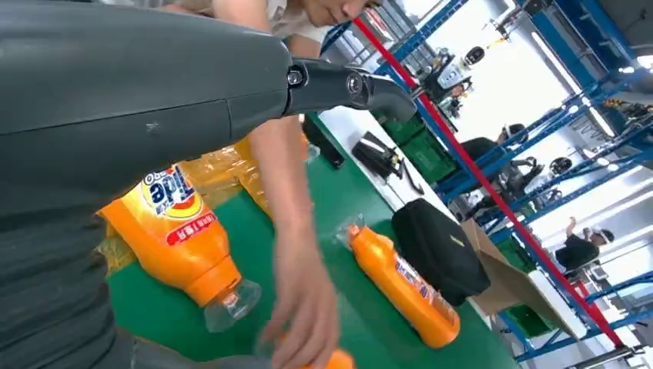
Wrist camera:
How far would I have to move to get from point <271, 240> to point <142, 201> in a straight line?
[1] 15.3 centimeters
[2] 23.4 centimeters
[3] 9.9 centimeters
2
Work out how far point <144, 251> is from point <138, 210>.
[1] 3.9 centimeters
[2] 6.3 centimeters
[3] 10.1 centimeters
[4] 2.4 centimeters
1
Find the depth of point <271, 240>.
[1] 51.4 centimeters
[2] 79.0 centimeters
1
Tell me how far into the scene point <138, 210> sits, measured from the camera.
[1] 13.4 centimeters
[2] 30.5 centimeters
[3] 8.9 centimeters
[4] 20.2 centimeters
2
